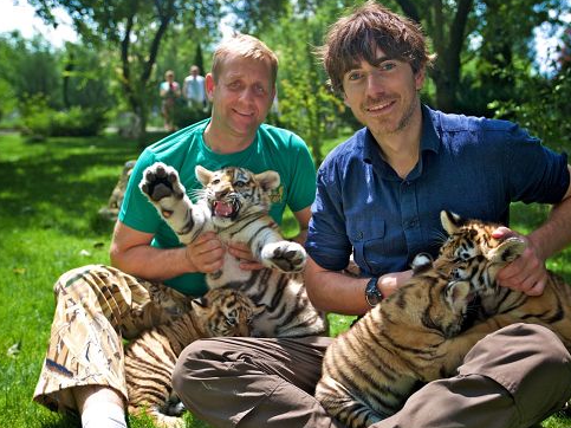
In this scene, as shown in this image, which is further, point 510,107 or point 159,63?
point 159,63

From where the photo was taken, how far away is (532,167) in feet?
8.90

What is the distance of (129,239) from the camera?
3450 mm

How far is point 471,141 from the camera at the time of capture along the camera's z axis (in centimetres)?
273

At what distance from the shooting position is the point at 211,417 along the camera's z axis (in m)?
2.63

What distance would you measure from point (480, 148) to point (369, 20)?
0.75 meters

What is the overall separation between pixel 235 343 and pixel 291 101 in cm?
886

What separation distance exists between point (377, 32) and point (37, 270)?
14.9 ft

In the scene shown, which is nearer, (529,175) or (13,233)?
(529,175)

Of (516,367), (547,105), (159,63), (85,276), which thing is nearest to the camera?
(516,367)

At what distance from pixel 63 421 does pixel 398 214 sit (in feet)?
6.10

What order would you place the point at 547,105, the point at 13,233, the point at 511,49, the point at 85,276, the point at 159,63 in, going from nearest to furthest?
1. the point at 85,276
2. the point at 547,105
3. the point at 13,233
4. the point at 511,49
5. the point at 159,63

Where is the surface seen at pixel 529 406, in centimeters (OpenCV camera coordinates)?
(84, 66, 215)

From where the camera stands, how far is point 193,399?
2659 millimetres

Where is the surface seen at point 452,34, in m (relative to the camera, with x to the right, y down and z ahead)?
(2.91, -3.12, 10.87)

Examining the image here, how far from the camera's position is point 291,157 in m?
3.67

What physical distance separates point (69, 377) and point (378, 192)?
5.20 ft

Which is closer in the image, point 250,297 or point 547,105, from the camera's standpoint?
point 250,297

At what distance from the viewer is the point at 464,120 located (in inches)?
111

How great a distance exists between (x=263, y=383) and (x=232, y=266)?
0.99 meters

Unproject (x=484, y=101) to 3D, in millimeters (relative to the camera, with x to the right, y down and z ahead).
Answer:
(4950, -2814, 15532)

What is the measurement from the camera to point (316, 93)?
11299mm

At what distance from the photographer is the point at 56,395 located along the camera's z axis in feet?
9.45
